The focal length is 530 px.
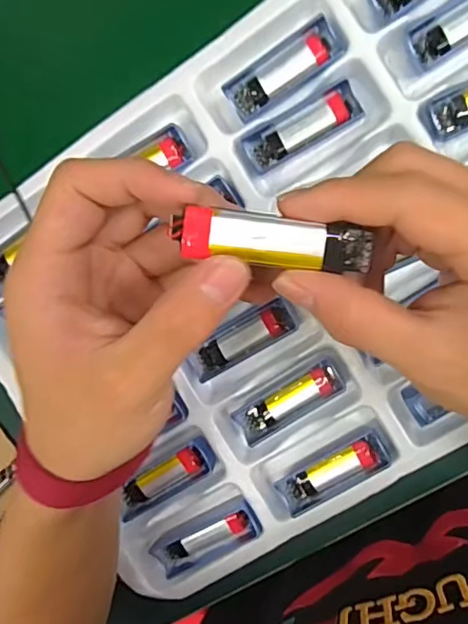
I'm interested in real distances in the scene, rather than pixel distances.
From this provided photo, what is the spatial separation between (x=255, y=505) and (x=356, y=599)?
0.103 meters

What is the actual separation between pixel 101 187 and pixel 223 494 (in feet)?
0.904

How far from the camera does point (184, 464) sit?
0.386m

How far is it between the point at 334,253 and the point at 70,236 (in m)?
0.090

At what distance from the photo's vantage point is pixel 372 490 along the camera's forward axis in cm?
35.2

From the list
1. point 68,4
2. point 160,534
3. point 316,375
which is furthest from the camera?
point 68,4

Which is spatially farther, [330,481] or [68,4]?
[68,4]

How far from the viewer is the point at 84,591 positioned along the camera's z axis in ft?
0.998

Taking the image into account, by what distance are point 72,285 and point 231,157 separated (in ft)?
0.661

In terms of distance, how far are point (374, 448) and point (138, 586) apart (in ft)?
0.656

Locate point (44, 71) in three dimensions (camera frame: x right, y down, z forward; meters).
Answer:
(-0.306, -0.396, 0.936)

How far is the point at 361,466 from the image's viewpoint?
35.1 centimetres

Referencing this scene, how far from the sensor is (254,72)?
351 mm

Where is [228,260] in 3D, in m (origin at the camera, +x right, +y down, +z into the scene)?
(-0.001, -0.017, 0.176)

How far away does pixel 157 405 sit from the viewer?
19.7 centimetres

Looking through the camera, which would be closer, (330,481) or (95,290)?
(95,290)

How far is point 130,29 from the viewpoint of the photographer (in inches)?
37.27

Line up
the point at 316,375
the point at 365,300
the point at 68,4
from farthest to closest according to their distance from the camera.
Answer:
the point at 68,4, the point at 316,375, the point at 365,300

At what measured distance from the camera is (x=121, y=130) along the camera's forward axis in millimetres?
385

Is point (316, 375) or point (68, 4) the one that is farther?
point (68, 4)

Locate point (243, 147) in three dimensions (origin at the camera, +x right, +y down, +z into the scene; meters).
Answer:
(0.008, -0.109, 0.356)

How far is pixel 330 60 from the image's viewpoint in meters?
0.339

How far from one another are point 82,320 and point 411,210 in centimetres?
11.7
